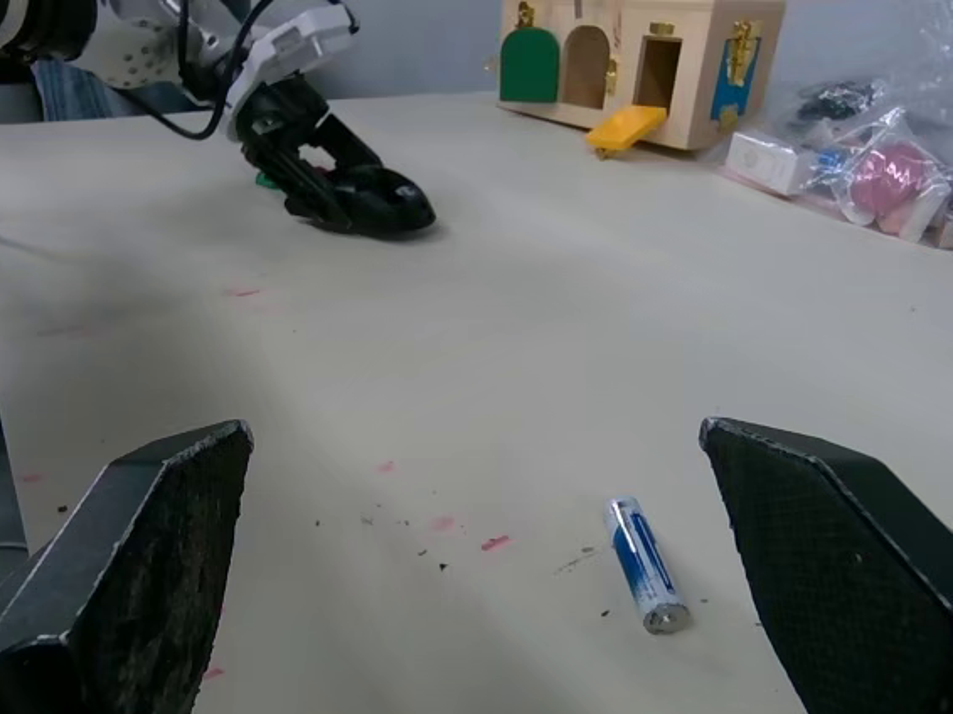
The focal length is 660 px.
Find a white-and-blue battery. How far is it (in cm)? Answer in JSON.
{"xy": [662, 610], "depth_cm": 19.3}
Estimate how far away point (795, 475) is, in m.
0.078
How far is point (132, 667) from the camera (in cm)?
6.2
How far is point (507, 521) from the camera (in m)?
0.234
